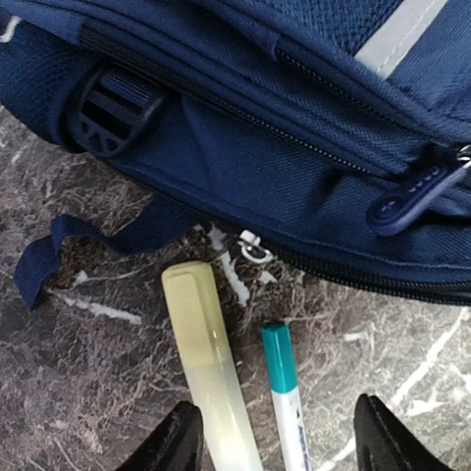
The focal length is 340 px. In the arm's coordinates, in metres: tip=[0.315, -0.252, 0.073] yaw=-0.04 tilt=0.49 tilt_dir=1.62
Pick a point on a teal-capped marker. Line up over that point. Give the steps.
Teal-capped marker: pixel (276, 334)
Spot straight below the gripper: (283, 367)
Error right in the image ≈ -0.004 m
Error up in the image ≈ 0.015 m
Image right, in the arm's axes = (cos(yaw), sin(yaw)) = (cos(-0.04), sin(-0.04)) = (0.999, -0.040)
Image up, in the arm's axes = (-sin(yaw), cos(yaw)) = (0.040, 0.999)
Move = error right · image right + error up · image up = -0.004 · (0.999, -0.040) + 0.015 · (0.040, 0.999) = (-0.003, 0.015) m
Target = tip + move = (0.315, -0.252) + (-0.003, 0.015) = (0.312, -0.237) m
Distance to move = √((-0.003)² + 0.015²) = 0.015 m
Already lined up (within 0.02 m)? 0.015 < 0.02, so yes
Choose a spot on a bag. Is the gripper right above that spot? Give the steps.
Bag: pixel (393, 146)
Spot straight below the gripper: (283, 367)
Error right in the image ≈ 0.032 m
Error up in the image ≈ 0.076 m
Image right, in the arm's axes = (cos(yaw), sin(yaw)) = (cos(-0.04), sin(-0.04)) = (0.999, -0.040)
Image up, in the arm's axes = (-sin(yaw), cos(yaw)) = (0.040, 0.999)
Move = error right · image right + error up · image up = 0.032 · (0.999, -0.040) + 0.076 · (0.040, 0.999) = (0.035, 0.075) m
Target = tip + move = (0.315, -0.252) + (0.035, 0.075) = (0.350, -0.177) m
Distance to move = √(0.035² + 0.075²) = 0.083 m
Lined up (within 0.02 m)? 0.083 ≥ 0.02, so no
